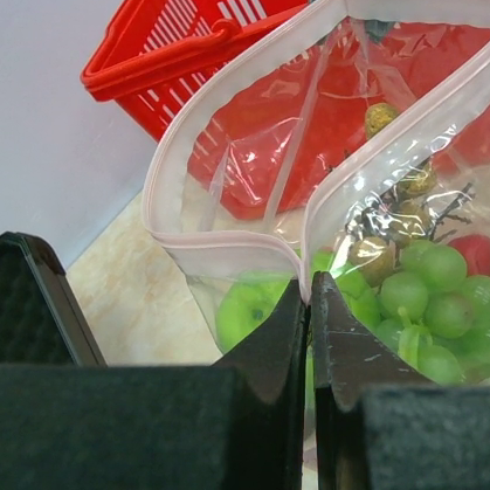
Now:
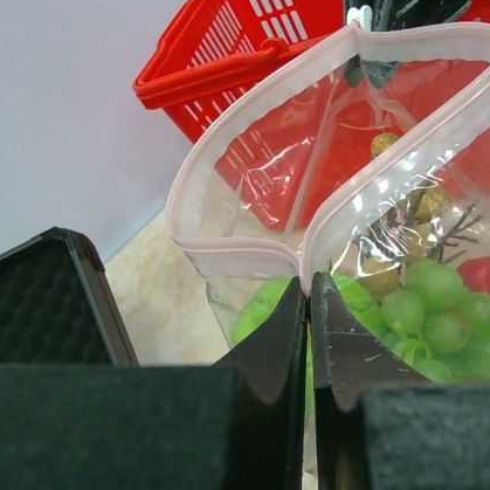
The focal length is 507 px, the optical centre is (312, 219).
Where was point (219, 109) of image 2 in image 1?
[178, 94]
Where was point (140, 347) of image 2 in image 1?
[110, 350]
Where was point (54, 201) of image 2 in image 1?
[12, 202]
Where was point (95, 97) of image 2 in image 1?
[47, 91]
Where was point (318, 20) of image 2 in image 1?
out of view
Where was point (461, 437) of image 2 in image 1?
on the gripper
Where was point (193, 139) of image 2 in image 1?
[150, 130]
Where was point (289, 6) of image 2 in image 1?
out of view
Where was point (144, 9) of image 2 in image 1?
out of view
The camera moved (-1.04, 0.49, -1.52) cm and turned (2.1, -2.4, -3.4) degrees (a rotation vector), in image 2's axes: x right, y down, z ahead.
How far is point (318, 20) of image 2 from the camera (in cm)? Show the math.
Match in image 1: out of view, so can't triangulate
Depth by eye ~ 69.1 cm
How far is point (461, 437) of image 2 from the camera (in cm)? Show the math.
Match in image 1: it moves with the camera, so can't triangulate
Depth by eye ~ 3.1 cm
